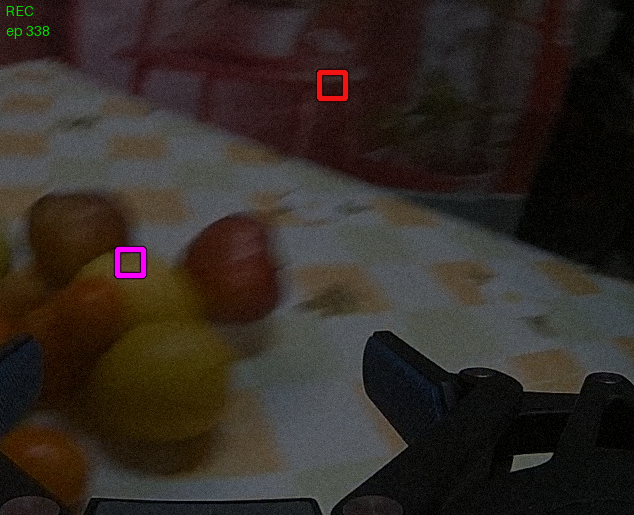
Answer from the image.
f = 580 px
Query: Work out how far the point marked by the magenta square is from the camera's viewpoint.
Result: Approximately 28.5 centimetres
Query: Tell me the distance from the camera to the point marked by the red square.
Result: Approximately 106.6 centimetres
